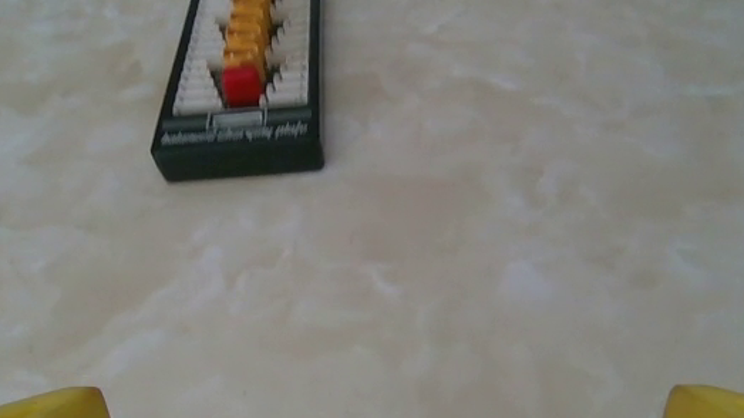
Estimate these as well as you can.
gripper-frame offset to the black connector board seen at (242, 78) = 60 mm to the left / 18 mm up / 167 mm forward
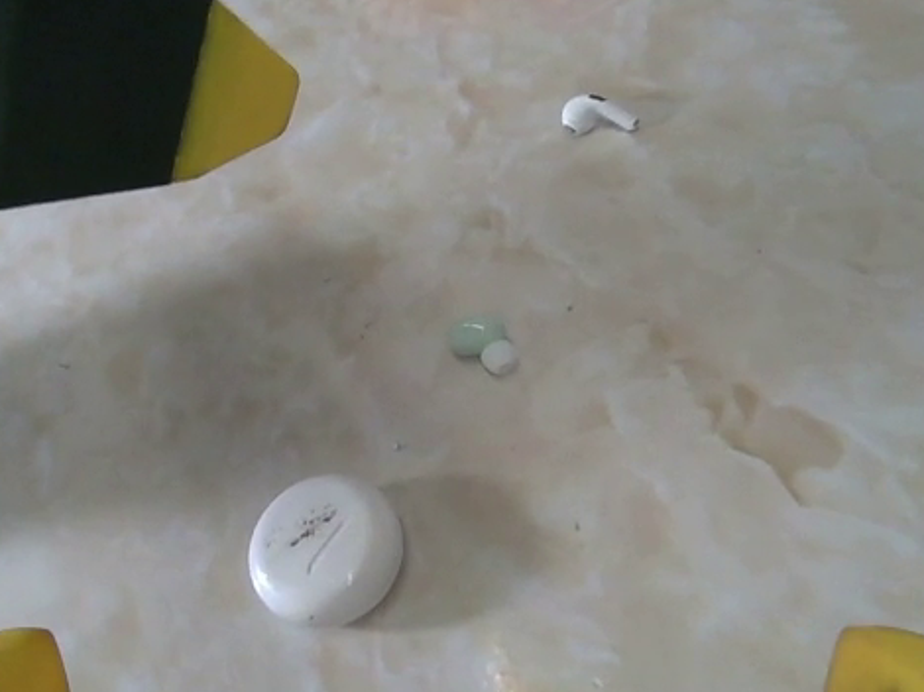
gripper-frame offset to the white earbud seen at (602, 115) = 72 mm to the right / 28 mm up / 291 mm forward
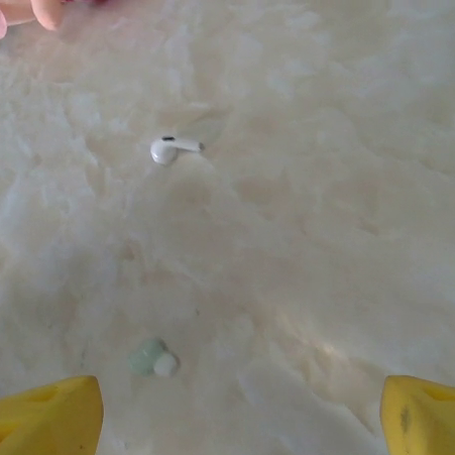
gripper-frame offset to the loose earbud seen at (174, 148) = 42 mm to the left / 18 mm up / 188 mm forward
